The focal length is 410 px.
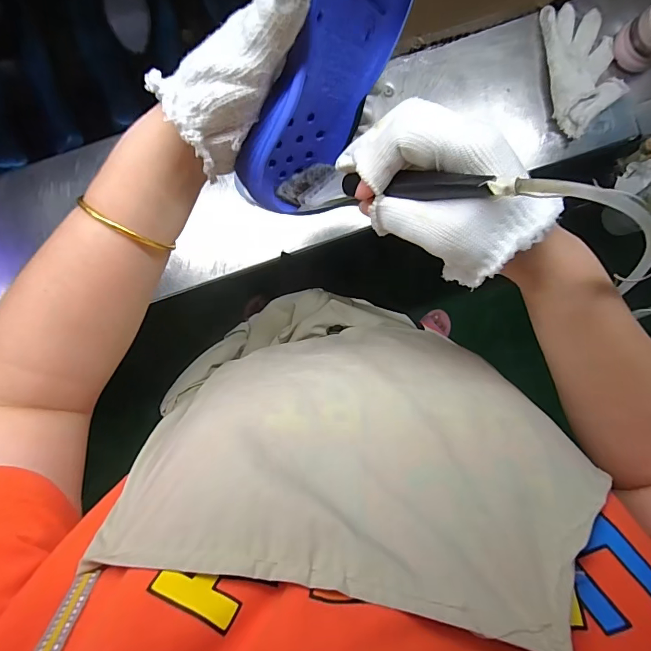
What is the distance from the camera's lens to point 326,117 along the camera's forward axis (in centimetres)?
27.2

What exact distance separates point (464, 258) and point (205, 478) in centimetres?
17.3

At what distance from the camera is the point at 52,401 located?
0.872ft

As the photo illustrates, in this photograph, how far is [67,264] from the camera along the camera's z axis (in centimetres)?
24.5

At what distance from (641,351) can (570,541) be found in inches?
5.91

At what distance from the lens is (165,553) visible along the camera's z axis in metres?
0.172

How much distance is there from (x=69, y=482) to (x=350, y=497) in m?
0.182

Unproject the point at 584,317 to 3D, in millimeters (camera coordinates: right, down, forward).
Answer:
(152, -5, 235)

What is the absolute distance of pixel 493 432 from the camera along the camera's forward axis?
0.220 meters

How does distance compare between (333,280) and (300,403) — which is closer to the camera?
(300,403)

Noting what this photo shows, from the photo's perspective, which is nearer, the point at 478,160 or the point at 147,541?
the point at 147,541

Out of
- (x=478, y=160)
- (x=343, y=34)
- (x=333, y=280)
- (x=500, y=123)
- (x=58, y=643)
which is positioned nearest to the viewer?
(x=58, y=643)

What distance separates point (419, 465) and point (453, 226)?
4.97 inches

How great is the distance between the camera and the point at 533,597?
159 mm

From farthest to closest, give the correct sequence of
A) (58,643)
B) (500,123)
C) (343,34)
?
(500,123) > (343,34) > (58,643)

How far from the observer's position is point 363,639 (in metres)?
0.145

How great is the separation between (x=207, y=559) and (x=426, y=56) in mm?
658

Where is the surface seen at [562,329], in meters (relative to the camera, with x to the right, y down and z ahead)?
(0.146, 0.002, 0.247)

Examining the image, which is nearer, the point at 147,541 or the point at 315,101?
the point at 147,541

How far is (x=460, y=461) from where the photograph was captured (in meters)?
0.205

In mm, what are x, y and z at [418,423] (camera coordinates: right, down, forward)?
(51, 53, 225)

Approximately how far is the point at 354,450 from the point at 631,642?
4.94 inches

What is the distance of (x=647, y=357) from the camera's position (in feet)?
0.842
